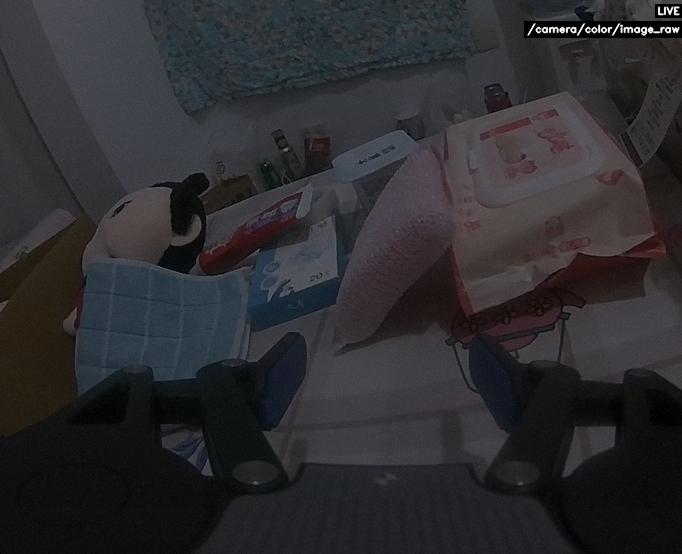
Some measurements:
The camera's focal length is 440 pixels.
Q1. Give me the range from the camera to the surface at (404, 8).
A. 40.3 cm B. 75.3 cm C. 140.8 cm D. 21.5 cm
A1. C. 140.8 cm

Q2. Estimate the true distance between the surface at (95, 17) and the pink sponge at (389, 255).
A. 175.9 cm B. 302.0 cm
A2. A. 175.9 cm

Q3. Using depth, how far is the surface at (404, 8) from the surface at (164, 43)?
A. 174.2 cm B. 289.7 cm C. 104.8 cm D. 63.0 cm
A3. C. 104.8 cm

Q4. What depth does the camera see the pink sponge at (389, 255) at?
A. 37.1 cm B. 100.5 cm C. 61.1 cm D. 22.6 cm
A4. D. 22.6 cm

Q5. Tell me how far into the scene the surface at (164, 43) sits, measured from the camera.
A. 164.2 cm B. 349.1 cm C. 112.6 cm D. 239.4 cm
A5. A. 164.2 cm

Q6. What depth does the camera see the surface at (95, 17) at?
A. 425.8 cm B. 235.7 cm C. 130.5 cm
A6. C. 130.5 cm

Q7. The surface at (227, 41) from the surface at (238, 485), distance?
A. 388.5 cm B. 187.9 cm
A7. B. 187.9 cm

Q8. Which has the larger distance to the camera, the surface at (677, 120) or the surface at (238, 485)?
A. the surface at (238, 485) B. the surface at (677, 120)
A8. B. the surface at (677, 120)

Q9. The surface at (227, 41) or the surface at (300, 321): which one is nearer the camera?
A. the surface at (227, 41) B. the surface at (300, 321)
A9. B. the surface at (300, 321)

